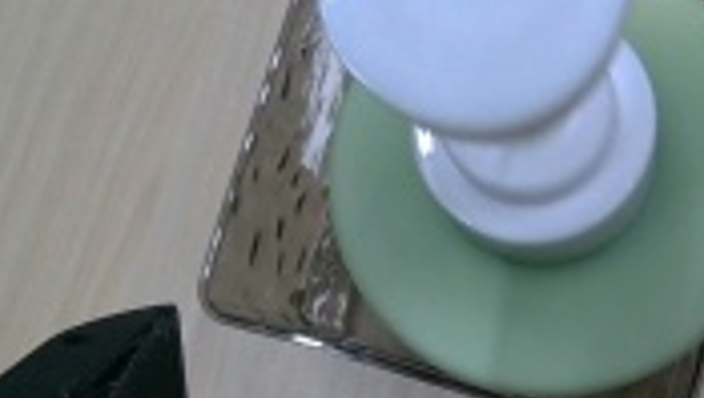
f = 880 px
What depth would a depth sensor at the camera report for the surface at column 400, row 395, in centimetres?

33.6 cm

how far behind the surface at column 259, row 243, depth-wise, is the surface at column 251, row 30, in centimetres?

8.0 cm

Tell me whether the surface at column 303, row 335 is closer to the camera than the surface at column 219, row 2. (Y/N)

Y

Depth reading at the surface at column 110, row 62, in centimetres?

40.3 cm

Quick one: depth of the surface at column 46, row 90, in centimetres?

41.0 cm

I'm wondering how far the surface at column 400, row 395 is from the surface at column 303, row 335. Give it in centimetres.

7.6 cm

The surface at column 251, row 30 is how far from the surface at column 46, row 90, in centimetres?

9.5 cm

